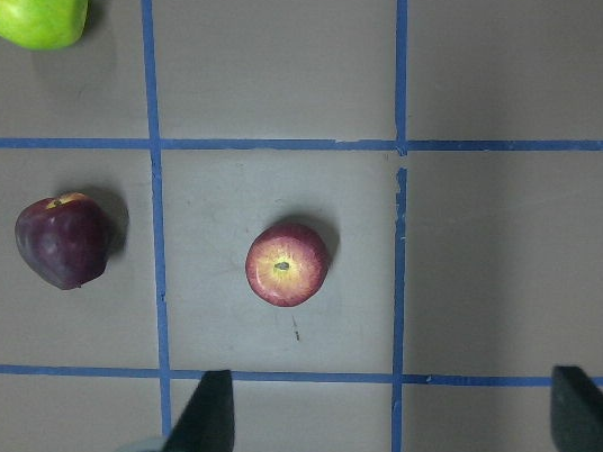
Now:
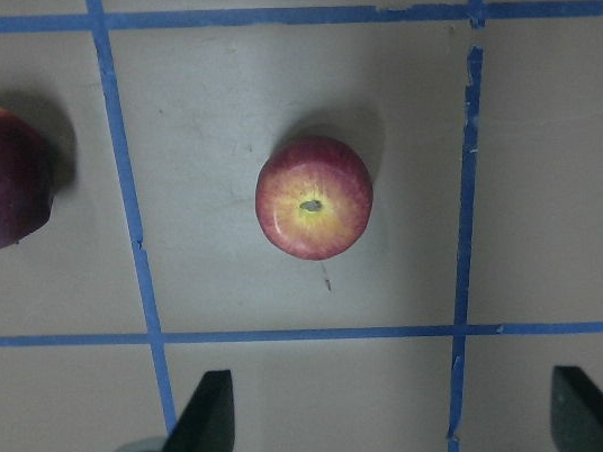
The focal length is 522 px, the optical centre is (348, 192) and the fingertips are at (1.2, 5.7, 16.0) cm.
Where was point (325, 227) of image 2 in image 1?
[290, 281]
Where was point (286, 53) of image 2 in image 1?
[275, 168]
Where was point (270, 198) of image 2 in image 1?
[255, 259]
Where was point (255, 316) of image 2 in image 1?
[241, 359]
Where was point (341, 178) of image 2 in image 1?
[303, 247]
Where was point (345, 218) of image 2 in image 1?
[305, 275]
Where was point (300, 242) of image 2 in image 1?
[273, 290]
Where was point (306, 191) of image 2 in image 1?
[279, 255]
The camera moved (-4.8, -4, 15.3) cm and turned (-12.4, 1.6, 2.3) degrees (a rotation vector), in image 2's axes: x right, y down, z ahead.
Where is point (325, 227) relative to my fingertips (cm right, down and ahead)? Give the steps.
Same point in image 1: (290, 281)
Lens distortion: small
Without the rotation = (290, 281) rotated by (12.4, -1.6, -2.3) degrees = (277, 170)
Shift in y = 170 - 227 = -57 px
Pixels from centre = 170 - 192 = -22 px
Depth = (focal length * move down - pixels from centre * move ahead) / shift = (522 * (-4) - (-22) * 15.3) / (-57) = (-2088 - (-336.6)) / (-57) = -1751.4 / (-57) = 30.7 cm
Right of the camera = (x - centre x) * depth / focal length = (325 - 348) * 30.7 / 522 = -1.4 cm
Down from the camera = (y - centre y) * depth / focal length = (227 - 192) * 30.7 / 522 = 2.1 cm
From the fingertips = (right, down, depth) - fingertips = (-1.4, 2.1, 30.7) - (1.2, 5.7, 16.0) = (-2.6, -3.6, 14.7) cm
Between the fingers? no
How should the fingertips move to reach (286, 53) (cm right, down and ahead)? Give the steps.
Same point in image 1: (275, 168)
Lens distortion: small
Without the rotation = (275, 168) rotated by (12.4, -1.6, -2.3) degrees = (254, 55)
Shift in x = 254 - 286 = -32 px
Pixels from centre = 254 - 348 = -94 px
Depth = (focal length * move right - pixels from centre * move ahead) / shift = (522 * (-4.8) - (-94) * 15.3) / (-32) = (-2505.6 - (-1438.2)) / (-32) = -1067.4 / (-32) = 33.4 cm
Right of the camera = (x - centre x) * depth / focal length = (286 - 348) * 33.4 / 522 = -4.0 cm
Down from the camera = (y - centre y) * depth / focal length = (53 - 192) * 33.4 / 522 = -8.9 cm
From the fingertips = (right, down, depth) - fingertips = (-4.0, -8.9, 33.4) - (1.2, 5.7, 16.0) = (-5.2, -14.6, 17.4) cm
Between the fingers? no
